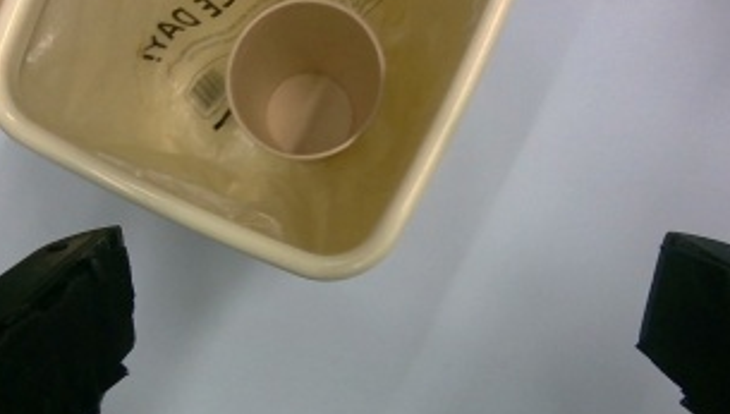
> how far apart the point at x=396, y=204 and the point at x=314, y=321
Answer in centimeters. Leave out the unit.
16.7
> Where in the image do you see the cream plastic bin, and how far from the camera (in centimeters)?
x=345, y=257, 17.8 cm
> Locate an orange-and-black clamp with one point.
No orange-and-black clamp in this image.
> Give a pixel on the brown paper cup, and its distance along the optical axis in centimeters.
x=305, y=77, 32.0 cm
